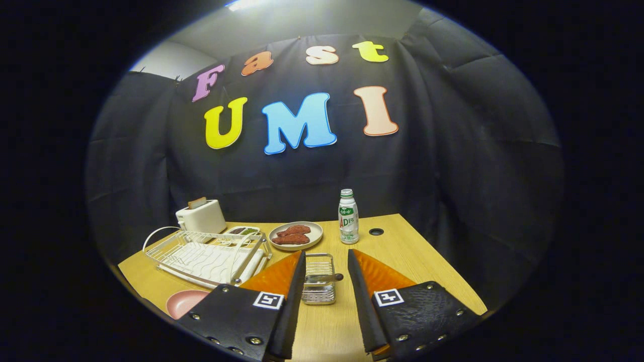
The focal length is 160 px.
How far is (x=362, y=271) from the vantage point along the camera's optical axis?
102 millimetres

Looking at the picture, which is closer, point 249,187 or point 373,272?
point 373,272

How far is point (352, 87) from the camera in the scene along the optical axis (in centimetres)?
64.9

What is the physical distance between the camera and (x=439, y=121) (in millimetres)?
580

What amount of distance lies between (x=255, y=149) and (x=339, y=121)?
1.412ft

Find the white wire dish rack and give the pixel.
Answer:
[206,254]

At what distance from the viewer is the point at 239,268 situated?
27.8 centimetres

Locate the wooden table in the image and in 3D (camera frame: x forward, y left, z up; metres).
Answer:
(427, 271), at (0.288, -0.241, -0.230)

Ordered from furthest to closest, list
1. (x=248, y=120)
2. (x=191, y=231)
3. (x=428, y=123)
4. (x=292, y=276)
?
1. (x=248, y=120)
2. (x=428, y=123)
3. (x=191, y=231)
4. (x=292, y=276)

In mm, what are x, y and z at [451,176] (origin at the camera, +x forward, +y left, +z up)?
(580, -558, 56)

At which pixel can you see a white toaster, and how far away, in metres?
(200, 216), 0.527 metres

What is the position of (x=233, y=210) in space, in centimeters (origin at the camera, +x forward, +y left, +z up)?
(79.4, 50.6, -14.6)

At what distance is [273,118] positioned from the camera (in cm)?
70.6

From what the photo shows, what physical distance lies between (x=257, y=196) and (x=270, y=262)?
43.8 cm

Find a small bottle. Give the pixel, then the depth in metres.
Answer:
(348, 217), 0.480 metres

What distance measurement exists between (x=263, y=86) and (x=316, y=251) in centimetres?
93.5

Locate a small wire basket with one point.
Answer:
(319, 286)

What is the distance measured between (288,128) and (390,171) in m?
0.52

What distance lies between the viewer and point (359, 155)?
698mm

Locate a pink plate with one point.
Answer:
(183, 303)

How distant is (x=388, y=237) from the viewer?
519 mm

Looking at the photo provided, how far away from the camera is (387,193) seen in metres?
0.71

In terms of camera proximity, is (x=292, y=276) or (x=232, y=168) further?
(x=232, y=168)
